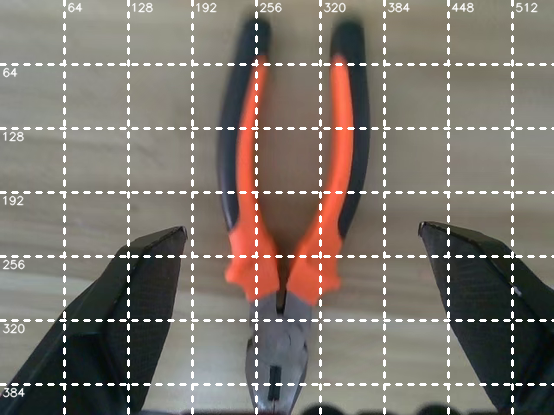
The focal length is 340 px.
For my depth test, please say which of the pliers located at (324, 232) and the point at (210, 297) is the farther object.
the point at (210, 297)

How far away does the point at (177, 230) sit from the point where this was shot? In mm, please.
100 millimeters

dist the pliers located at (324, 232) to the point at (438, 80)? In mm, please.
76 millimeters

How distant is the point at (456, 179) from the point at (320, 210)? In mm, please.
59 millimeters

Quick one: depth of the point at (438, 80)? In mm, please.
133 millimeters

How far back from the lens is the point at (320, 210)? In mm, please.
127 millimeters

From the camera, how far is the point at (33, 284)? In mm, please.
150 millimeters

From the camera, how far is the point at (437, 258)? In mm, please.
96 millimeters

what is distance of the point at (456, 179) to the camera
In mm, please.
137 millimeters

